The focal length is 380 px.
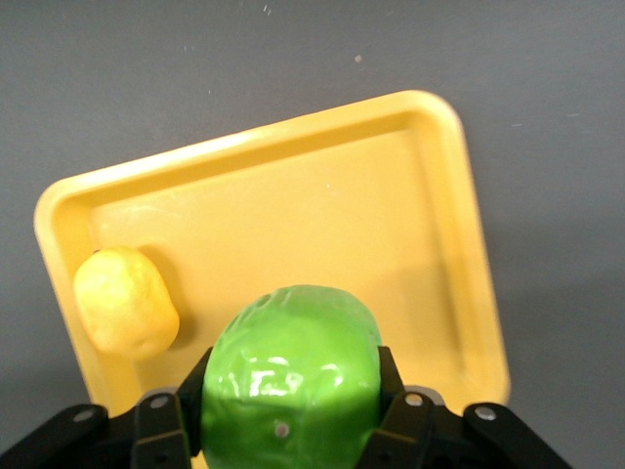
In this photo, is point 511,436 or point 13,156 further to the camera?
point 13,156

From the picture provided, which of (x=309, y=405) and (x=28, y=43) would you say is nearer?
(x=309, y=405)

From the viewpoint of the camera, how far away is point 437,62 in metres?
0.29

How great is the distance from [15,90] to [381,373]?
0.37 m

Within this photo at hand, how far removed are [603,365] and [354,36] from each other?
342 mm

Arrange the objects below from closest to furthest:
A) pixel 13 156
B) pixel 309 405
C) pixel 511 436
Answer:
pixel 511 436, pixel 309 405, pixel 13 156

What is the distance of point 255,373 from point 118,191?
0.24 m

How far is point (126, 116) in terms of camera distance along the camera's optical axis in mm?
309

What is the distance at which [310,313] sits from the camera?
0.14 metres

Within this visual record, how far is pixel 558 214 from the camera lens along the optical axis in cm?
30.3

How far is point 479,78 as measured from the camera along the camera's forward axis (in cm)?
29.3

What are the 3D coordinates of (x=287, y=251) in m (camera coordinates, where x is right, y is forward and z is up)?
(-0.023, 0.316, -0.013)

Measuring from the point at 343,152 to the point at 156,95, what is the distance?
0.522ft

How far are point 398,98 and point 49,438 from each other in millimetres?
266

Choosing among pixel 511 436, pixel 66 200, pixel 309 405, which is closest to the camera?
pixel 511 436

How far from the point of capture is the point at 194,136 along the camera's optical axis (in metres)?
0.31

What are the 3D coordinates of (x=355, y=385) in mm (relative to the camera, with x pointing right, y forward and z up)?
(14, 127, -50)

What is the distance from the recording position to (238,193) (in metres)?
0.31

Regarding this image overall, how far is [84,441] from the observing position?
10.0 cm

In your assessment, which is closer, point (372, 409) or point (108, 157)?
point (372, 409)

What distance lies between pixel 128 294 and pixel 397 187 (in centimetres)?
22.0

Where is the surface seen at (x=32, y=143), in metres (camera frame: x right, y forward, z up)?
(-0.238, 0.315, 0.078)

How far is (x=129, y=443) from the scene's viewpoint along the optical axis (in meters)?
0.10
